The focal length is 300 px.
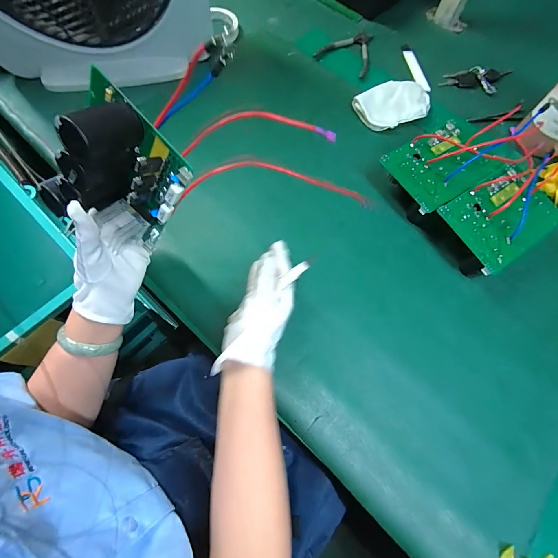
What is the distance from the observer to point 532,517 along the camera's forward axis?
33.1cm

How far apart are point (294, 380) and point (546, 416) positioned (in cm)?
31.7

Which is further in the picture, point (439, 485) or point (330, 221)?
point (330, 221)

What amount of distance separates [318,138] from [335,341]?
13.25 inches

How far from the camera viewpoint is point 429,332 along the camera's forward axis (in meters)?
0.402

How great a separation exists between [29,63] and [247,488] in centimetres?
75.0

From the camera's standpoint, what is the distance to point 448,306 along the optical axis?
417 mm

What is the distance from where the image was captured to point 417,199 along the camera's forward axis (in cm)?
41.6

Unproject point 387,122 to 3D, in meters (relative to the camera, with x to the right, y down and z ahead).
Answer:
(0.190, -0.273, 0.515)

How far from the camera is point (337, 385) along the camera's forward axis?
0.372 m

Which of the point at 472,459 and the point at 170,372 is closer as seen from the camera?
the point at 472,459

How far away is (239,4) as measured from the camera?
2.028 feet

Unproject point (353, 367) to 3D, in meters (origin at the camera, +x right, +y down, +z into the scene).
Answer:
(0.095, 0.114, 0.379)

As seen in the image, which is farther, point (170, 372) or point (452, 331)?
point (170, 372)

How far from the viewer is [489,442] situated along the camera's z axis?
1.165 feet

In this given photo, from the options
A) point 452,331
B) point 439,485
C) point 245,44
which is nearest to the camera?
point 439,485

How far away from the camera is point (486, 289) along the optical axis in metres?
0.424

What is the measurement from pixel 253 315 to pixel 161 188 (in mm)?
158

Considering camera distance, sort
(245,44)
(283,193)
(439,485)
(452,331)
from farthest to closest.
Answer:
(245,44) → (283,193) → (452,331) → (439,485)

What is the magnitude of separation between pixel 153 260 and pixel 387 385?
0.354 meters

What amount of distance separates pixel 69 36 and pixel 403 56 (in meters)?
0.613

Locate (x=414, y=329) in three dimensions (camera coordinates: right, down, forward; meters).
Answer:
(0.185, 0.069, 0.402)

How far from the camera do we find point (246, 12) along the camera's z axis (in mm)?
616
